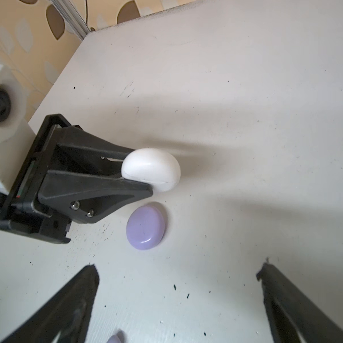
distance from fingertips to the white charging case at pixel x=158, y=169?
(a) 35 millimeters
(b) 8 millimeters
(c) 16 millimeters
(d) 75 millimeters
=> (d) 75 millimeters
